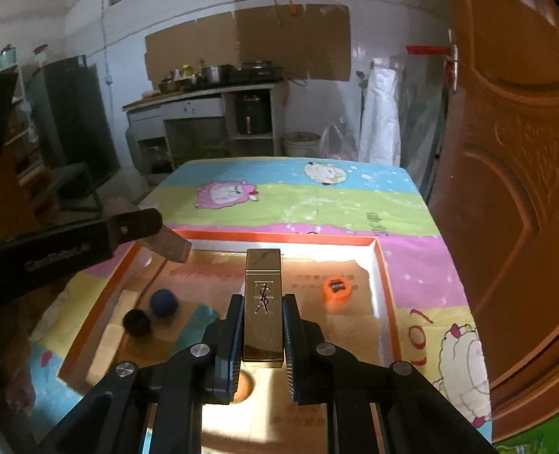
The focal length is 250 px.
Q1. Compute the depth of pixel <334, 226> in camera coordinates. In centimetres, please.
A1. 34.2

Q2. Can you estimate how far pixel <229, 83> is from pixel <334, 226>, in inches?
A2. 57.7

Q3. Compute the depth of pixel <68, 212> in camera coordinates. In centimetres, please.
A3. 152.8

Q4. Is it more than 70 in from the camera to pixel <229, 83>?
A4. no

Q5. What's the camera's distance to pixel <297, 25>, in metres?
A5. 1.446

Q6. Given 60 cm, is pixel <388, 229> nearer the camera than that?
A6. yes

